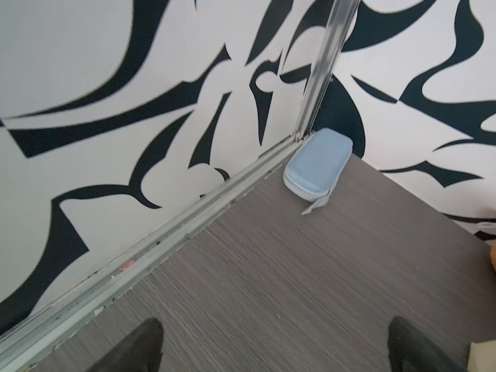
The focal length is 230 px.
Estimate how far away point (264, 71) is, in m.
0.353
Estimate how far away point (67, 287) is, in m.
0.282
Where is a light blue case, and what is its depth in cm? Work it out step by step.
Pixel: (313, 168)
Opposite edges: (291, 159), (337, 181)
Size in pixels = sqrt((337 - 291)^2 + (181 - 159)^2) = 51 px
Actual size: about 8.5 cm
Depth = focal length * actual size / size in pixels = 230 * 8.5 / 51 = 38.3 cm
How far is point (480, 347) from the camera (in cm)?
28.4
